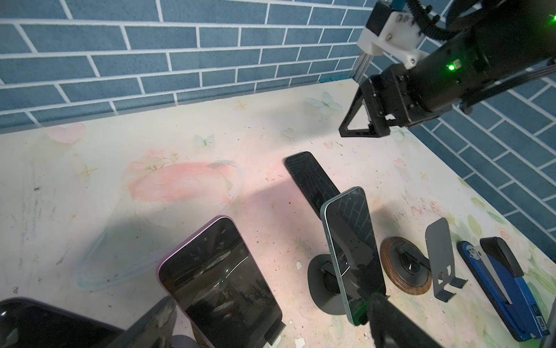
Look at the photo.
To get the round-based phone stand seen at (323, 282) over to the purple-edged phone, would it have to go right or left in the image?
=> Left
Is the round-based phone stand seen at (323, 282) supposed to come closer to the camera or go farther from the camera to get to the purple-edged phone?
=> Closer
